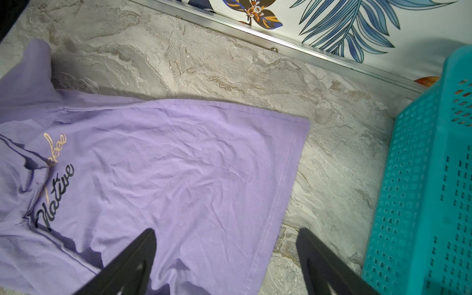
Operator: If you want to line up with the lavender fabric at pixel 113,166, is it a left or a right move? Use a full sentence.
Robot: For alignment with the lavender fabric at pixel 113,166, the direction of travel is left.
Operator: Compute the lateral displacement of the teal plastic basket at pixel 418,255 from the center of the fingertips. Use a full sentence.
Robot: Relative to the jaws, the side-to-side position of the teal plastic basket at pixel 418,255 is 18.4 cm right.
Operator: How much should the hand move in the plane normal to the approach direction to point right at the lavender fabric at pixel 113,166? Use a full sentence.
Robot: In gripper coordinates, pointing the fingers straight at the lavender fabric at pixel 113,166 calls for a shift of 20.8 cm left and 7.8 cm down.
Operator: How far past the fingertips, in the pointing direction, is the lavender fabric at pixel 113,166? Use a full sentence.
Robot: The remaining forward travel before the fingers are even with the lavender fabric at pixel 113,166 is 18.5 cm.
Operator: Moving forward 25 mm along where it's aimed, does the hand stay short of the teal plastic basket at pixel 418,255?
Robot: Yep
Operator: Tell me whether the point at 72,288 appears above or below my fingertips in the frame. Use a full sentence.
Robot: In the frame, the point at 72,288 is below the fingertips.
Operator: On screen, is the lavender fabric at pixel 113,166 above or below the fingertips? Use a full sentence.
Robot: In the image, the lavender fabric at pixel 113,166 is above the fingertips.
